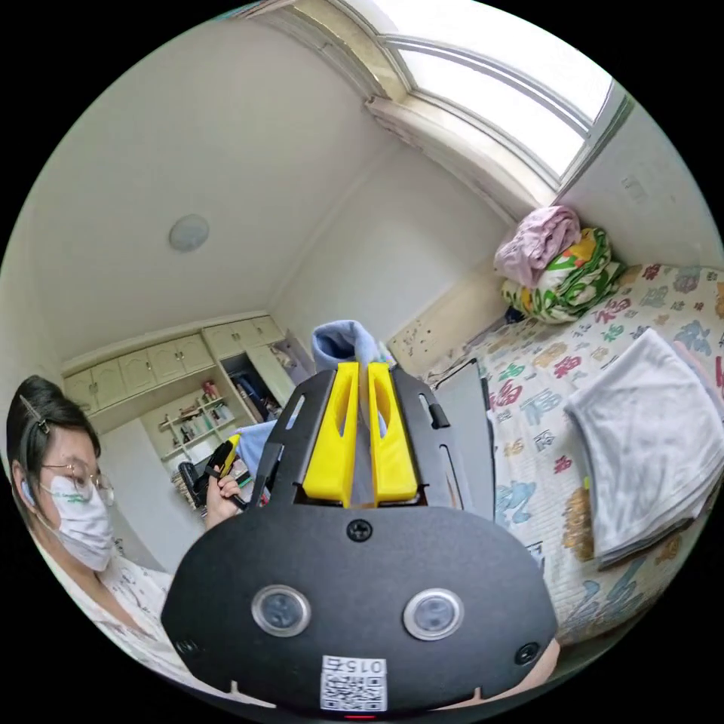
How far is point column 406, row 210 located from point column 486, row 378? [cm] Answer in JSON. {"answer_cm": 338.0}
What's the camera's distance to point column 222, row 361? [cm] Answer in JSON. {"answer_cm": 418.2}
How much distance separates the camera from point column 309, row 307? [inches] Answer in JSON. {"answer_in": 197.2}
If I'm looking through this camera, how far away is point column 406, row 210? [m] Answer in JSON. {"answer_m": 3.303}
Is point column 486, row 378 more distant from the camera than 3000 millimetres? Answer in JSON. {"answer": false}
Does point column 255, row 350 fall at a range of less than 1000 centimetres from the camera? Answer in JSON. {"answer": true}
